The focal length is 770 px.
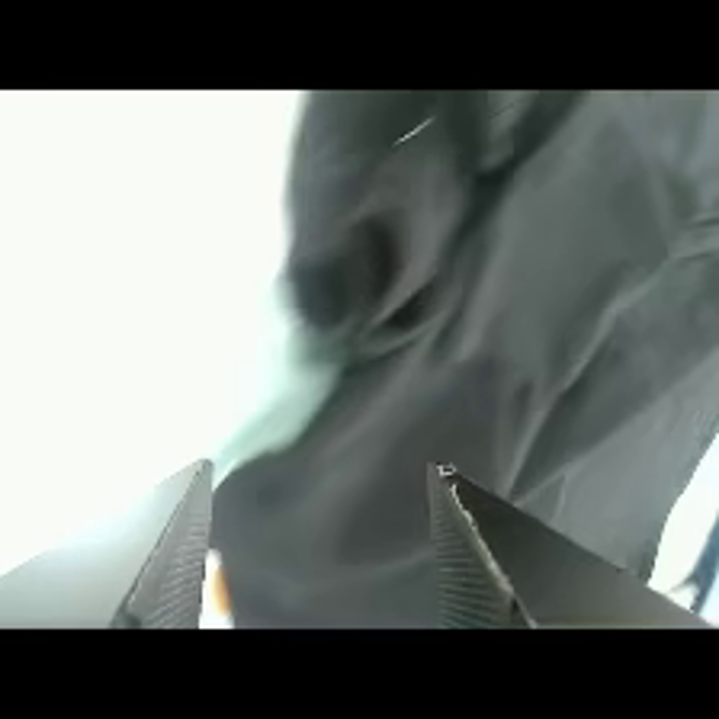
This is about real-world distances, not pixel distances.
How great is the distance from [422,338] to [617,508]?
31.3cm

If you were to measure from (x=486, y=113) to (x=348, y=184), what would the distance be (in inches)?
2.92

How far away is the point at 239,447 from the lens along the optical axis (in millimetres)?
285

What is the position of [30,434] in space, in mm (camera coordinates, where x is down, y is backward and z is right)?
(18, -226, -89)

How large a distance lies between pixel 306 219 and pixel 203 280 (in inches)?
1.73

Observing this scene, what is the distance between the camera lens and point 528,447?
1.434 ft

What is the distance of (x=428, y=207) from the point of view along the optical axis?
30.5 cm

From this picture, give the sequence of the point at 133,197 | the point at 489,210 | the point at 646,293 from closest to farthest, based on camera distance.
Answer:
the point at 133,197
the point at 489,210
the point at 646,293

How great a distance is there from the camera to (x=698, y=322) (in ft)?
1.737

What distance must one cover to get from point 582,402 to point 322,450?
21.1 centimetres

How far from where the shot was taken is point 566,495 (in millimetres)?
498

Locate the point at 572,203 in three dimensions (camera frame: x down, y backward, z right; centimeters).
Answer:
(-8.1, -37.2, 11.5)

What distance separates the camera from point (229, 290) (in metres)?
0.255

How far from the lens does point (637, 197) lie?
1.346 ft

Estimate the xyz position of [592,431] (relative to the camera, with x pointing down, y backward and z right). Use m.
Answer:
(0.038, -0.486, 0.162)

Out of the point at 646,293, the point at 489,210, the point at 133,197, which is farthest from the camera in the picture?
the point at 646,293

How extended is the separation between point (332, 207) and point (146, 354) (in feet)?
0.274

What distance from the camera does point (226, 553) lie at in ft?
0.996

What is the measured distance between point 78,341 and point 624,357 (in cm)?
35.6

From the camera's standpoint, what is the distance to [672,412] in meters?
0.567

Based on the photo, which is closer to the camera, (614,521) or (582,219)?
(582,219)
